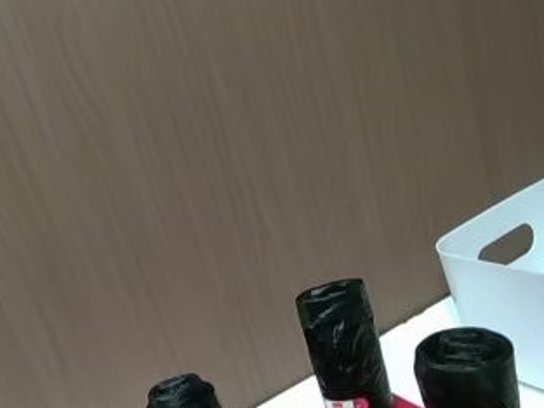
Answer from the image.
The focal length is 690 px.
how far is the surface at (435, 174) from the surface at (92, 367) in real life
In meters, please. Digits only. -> 0.390
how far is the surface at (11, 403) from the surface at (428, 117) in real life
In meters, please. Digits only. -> 0.472
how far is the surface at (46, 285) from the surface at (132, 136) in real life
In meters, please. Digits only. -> 0.138
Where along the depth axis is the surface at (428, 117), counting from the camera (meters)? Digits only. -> 0.700
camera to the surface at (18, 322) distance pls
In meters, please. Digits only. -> 0.523
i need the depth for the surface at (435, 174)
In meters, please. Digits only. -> 0.715
